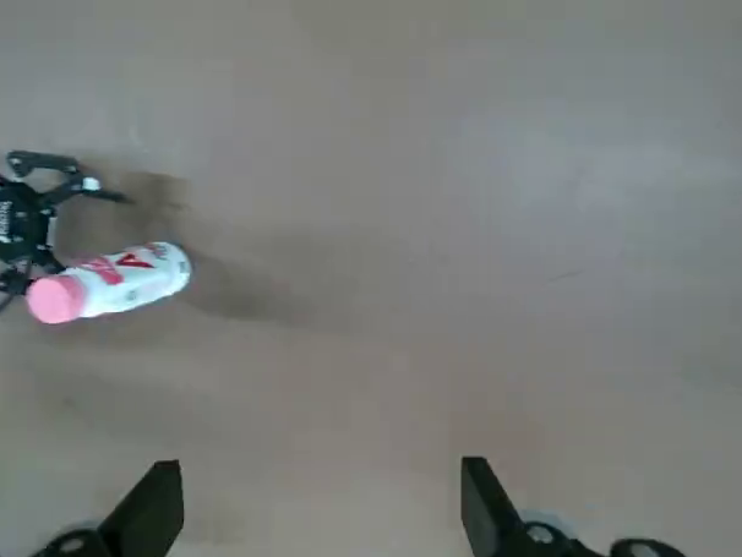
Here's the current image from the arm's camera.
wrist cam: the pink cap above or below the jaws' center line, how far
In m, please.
You need 0.026 m up.

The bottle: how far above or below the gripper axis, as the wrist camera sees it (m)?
0.035 m up in the wrist view.

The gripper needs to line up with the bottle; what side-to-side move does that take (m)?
0.203 m to the left, more or less.

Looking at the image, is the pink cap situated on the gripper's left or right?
Going by the photo, left.

